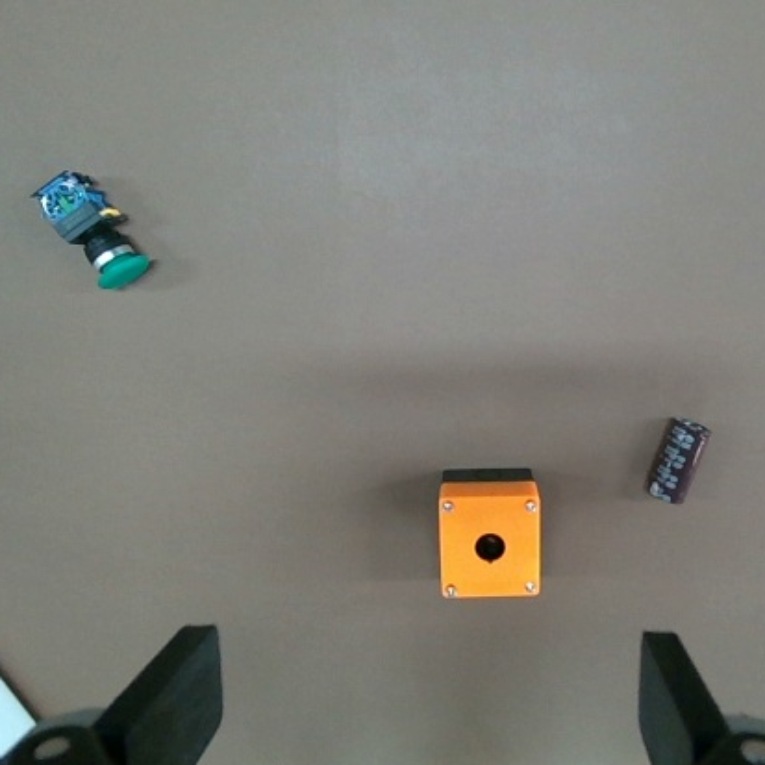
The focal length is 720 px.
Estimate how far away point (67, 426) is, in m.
0.554
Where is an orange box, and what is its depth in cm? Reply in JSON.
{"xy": [491, 569], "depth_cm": 52.0}
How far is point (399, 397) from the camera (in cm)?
55.4
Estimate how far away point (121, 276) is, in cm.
50.6
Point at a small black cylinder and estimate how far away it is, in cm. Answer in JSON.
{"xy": [680, 458], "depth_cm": 54.1}
